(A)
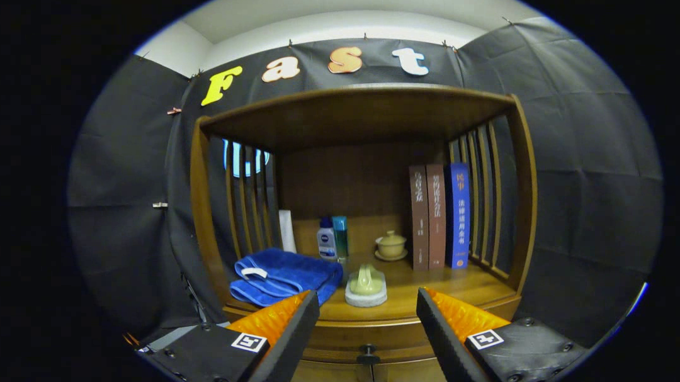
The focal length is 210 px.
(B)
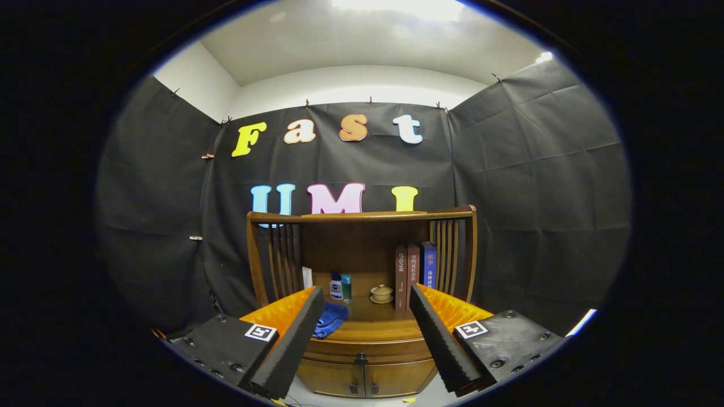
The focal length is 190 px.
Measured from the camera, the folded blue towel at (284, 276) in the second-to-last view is 12.7 inches away.
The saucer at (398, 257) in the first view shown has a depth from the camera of 18.9 inches.
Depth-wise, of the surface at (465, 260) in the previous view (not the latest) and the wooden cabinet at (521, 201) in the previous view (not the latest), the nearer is the wooden cabinet at (521, 201) in the previous view (not the latest).
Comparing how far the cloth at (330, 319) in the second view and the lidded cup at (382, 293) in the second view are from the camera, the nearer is the cloth.
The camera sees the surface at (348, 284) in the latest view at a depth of 24.6 inches.
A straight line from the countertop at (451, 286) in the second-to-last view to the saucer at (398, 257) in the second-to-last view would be 7.2 inches long.
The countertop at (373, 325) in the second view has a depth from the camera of 18.1 inches.
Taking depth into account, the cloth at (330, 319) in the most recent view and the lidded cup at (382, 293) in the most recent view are 9.3 inches apart.
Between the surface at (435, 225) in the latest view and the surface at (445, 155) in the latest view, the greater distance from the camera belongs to the surface at (445, 155) in the latest view.
